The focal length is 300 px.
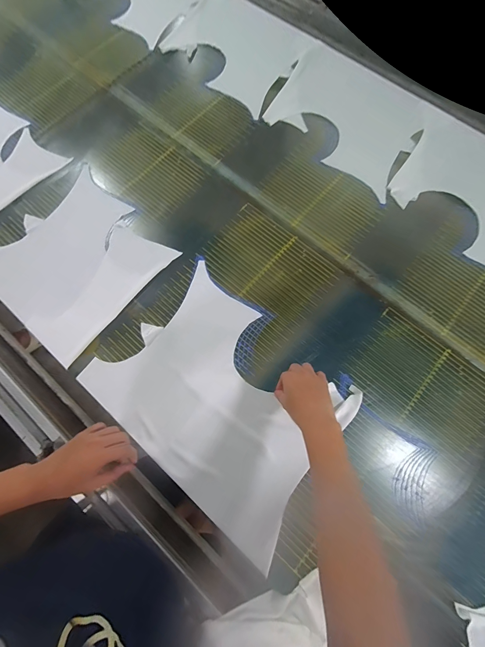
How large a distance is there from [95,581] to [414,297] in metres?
0.776

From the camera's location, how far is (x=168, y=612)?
44.5 centimetres

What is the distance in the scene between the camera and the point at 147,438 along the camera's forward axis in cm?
54.6

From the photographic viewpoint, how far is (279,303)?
2.071 ft

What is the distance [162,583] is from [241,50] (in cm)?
126.1

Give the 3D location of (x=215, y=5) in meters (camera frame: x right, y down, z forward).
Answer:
(-0.084, -0.980, 0.912)

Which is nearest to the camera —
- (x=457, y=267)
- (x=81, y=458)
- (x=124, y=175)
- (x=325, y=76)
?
(x=81, y=458)

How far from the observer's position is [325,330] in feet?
2.027

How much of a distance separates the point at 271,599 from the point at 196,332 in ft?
1.562

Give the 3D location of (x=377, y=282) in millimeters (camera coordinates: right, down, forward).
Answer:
(297, -89, 649)

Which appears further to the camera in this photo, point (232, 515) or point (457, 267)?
point (457, 267)

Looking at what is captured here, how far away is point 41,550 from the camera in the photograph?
45.1 centimetres

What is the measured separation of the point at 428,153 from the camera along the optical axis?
0.736 m

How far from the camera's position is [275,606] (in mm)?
479

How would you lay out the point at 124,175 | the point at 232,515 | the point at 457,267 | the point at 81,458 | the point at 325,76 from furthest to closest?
1. the point at 325,76
2. the point at 124,175
3. the point at 457,267
4. the point at 232,515
5. the point at 81,458

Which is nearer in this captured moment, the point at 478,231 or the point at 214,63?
the point at 478,231

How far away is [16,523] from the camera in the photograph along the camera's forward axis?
44.8cm

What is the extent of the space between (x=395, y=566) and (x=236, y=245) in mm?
673

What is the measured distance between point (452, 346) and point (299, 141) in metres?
0.606

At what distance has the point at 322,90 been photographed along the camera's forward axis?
800 millimetres

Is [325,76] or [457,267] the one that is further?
[325,76]

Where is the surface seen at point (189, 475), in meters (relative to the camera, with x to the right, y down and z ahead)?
(-0.095, 0.272, 0.530)

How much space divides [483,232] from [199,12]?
103.2 cm
